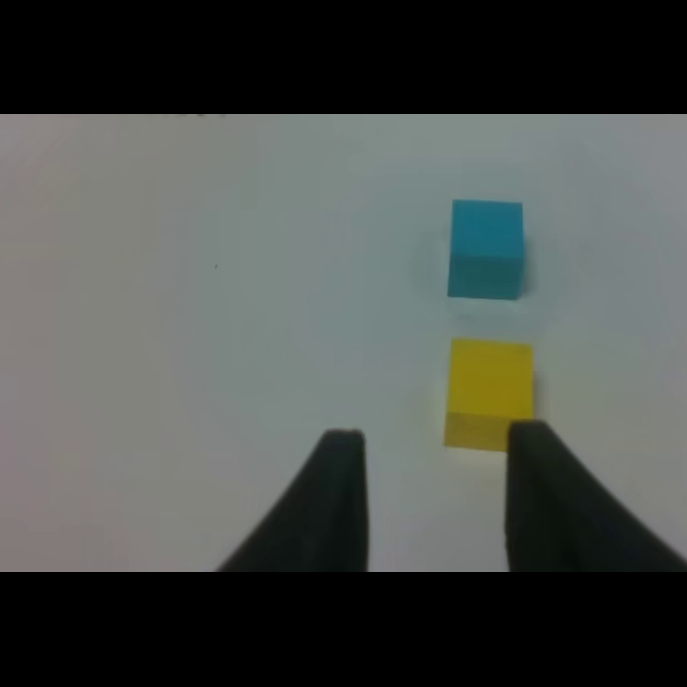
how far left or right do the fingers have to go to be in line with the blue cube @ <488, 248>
2.0 inches to the right
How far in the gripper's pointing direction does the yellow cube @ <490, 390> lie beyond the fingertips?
8.1 inches
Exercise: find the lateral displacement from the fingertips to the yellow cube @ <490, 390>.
1.7 inches to the right
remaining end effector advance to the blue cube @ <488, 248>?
10.9 inches
